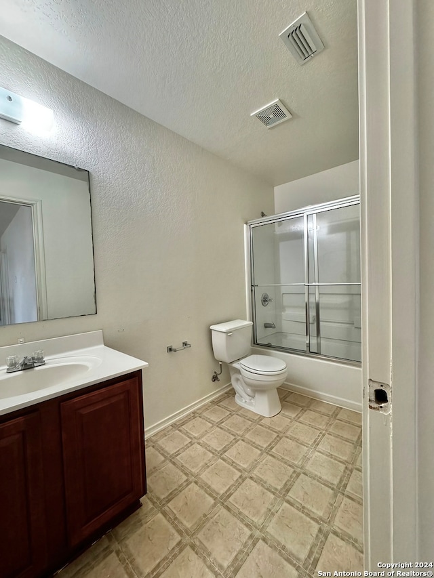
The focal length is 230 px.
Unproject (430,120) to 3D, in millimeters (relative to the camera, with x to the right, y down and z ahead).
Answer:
(332, -261, 363)

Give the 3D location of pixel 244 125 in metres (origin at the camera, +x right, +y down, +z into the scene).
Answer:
(0.22, -1.34, 1.91)

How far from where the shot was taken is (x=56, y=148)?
1.40 metres

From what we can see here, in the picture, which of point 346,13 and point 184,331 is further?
point 184,331

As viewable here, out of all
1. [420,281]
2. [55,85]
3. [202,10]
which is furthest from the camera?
[55,85]

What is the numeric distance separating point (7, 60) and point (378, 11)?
1785 millimetres

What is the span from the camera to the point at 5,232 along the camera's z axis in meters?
1.23

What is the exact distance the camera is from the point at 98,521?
1045 millimetres

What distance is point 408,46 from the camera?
0.37m

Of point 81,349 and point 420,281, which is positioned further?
point 81,349

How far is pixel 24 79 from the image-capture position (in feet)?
4.23

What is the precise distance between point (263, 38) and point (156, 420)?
2.57 meters

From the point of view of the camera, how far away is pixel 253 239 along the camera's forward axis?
2.77 meters

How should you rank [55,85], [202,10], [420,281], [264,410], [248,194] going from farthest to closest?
[248,194] → [264,410] → [55,85] → [202,10] → [420,281]

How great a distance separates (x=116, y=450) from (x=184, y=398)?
1002mm

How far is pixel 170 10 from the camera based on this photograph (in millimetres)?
1132

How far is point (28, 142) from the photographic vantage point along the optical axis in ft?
4.28

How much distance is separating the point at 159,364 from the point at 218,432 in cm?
70

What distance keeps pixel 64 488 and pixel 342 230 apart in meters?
2.91

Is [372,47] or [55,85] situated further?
[55,85]

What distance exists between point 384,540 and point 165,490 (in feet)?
4.17

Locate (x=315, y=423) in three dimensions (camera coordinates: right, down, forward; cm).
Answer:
(80, 109, 189)

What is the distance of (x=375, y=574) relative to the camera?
471 millimetres
